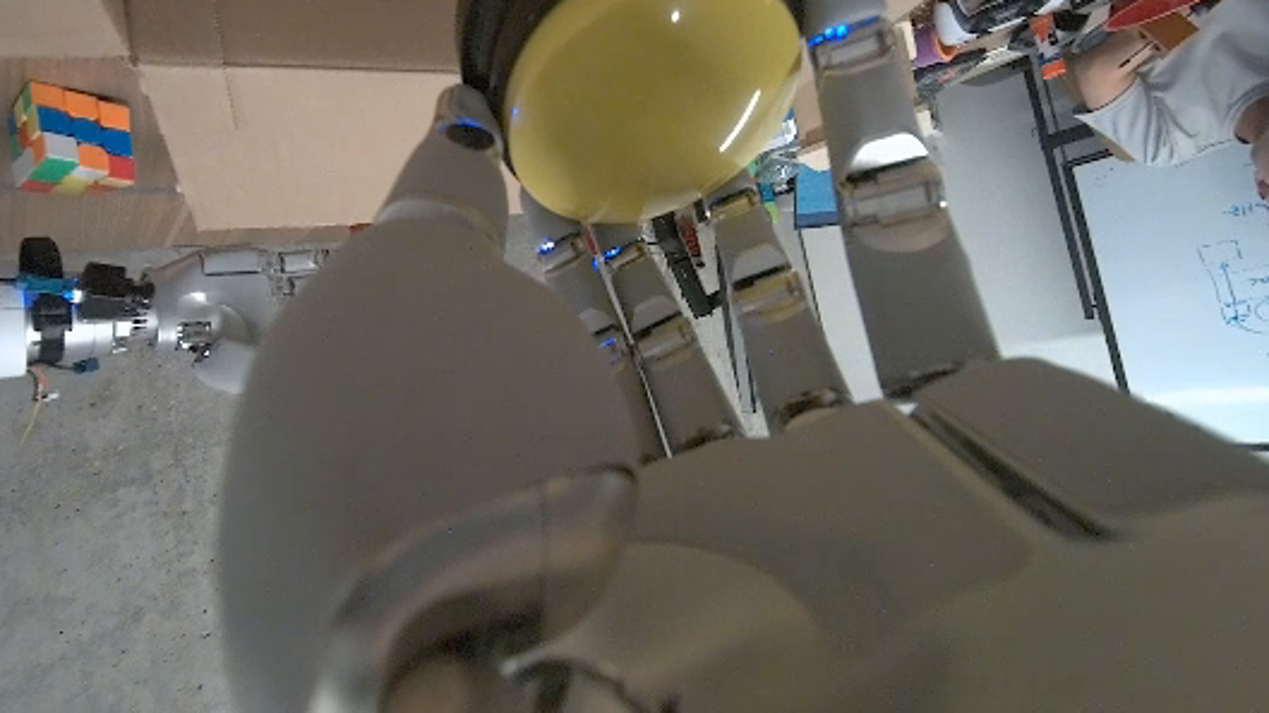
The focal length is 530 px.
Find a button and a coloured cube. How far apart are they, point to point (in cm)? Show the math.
Button: pixel (627, 27), depth ≈ 10.3 cm
Coloured cube: pixel (73, 135), depth ≈ 39.8 cm
Offset in the image plane ≈ 39.0 cm
Depth offset = 39.8 - 10.3 = 29.5 cm
Straight-line distance = √(offset in the image plane² + depth offset²) = √(39.0² + 29.5²) = 48.9 cm
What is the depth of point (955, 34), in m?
0.736
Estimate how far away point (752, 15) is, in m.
0.105
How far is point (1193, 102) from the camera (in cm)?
113.0
